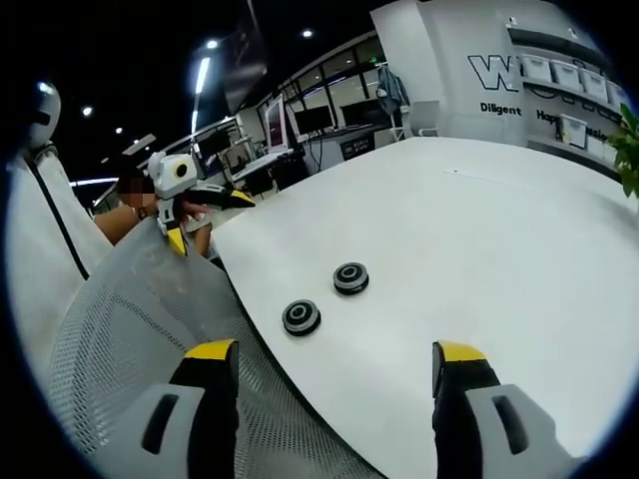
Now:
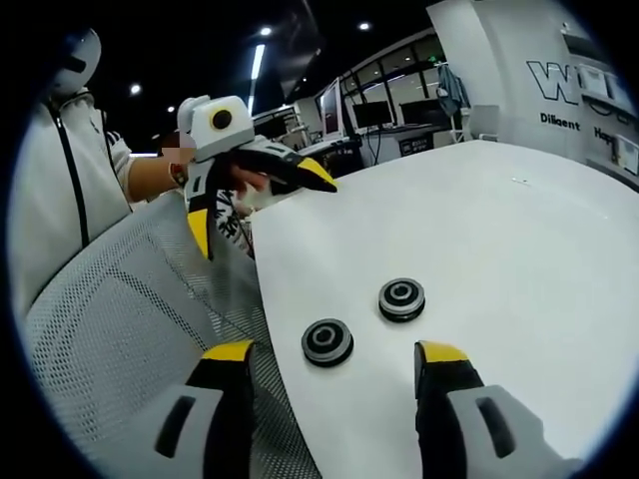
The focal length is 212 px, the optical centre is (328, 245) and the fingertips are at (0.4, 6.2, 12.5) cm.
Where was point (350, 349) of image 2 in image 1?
[319, 319]
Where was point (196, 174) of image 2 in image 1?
[164, 207]
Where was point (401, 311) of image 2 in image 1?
[351, 286]
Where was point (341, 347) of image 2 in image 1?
[312, 318]
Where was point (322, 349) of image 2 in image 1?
[298, 321]
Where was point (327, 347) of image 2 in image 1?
[302, 319]
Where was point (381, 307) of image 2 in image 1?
[336, 285]
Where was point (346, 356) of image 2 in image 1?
[316, 324]
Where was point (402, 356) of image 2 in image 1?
[358, 321]
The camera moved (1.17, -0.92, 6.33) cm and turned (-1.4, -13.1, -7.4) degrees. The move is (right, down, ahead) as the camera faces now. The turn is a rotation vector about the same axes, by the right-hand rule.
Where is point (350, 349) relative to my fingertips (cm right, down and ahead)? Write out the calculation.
Match in image 1: (319, 319)
Lens distortion: too large to triangulate
Depth by eye ≈ 15.7 cm
Right of the camera ≈ 1.8 cm
Down from the camera ≈ 8.5 cm
Offset = (right, down, depth) - fingertips = (1.8, 8.5, 15.7) - (0.4, 6.2, 12.5) = (1.4, 2.3, 3.2) cm
Would closing now pinch that exact spot? no
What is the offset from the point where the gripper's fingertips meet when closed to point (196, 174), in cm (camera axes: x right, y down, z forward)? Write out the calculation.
Match in image 1: (164, 207)
Lens distortion: too large to triangulate
Depth by eye ≈ 18.7 cm
Right of the camera ≈ -14.3 cm
Down from the camera ≈ -7.7 cm
Offset = (right, down, depth) - fingertips = (-14.3, -7.7, 18.7) - (0.4, 6.2, 12.5) = (-14.7, -13.9, 6.2) cm
Would closing now pinch that exact spot? no
